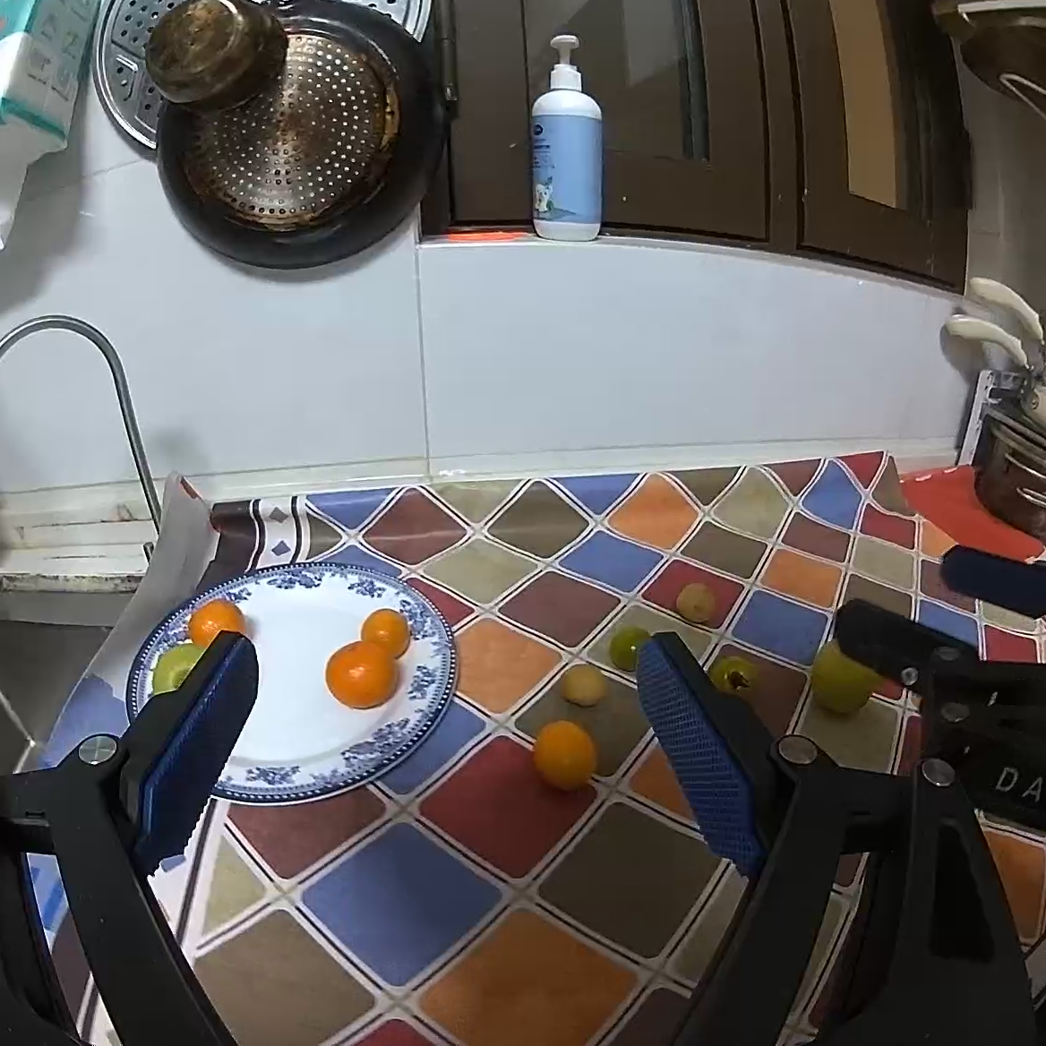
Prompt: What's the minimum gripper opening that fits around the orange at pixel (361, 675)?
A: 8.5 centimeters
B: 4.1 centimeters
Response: B: 4.1 centimeters

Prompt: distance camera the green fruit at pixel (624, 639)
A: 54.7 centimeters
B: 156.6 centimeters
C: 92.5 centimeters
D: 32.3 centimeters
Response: D: 32.3 centimeters

